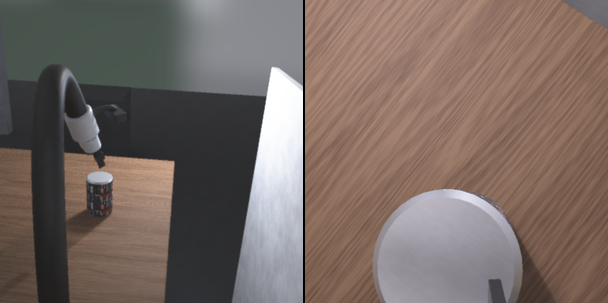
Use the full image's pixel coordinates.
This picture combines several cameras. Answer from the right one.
Prompt: The can seen at (x=446, y=255) or the surface at (x=347, y=147): which one is farther away from the camera? Format: JSON
Response: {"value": "surface at (x=347, y=147)"}

Prompt: How far away does the surface at (x=335, y=182) sit from the point where this was shot (millimeters)? A rough figure will do. Format: JSON
Response: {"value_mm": 295}

Prompt: How far is the surface at (x=408, y=86) from me, looking through this camera (millimeters)? A rough figure will do. Format: JSON
Response: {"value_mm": 298}

Prompt: For this image, determine the depth of the surface at (x=493, y=276). (Unit: millimeters) A rough figure will do. Format: JSON
Response: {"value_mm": 164}

Prompt: Figure out whether the surface at (x=564, y=101) or the surface at (x=499, y=221) is nearer the camera. Format: JSON
Response: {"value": "surface at (x=499, y=221)"}

Prompt: Distance of the surface at (x=322, y=43) from the lens (millimeters)? A rough figure will do. Format: JSON
Response: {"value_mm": 313}

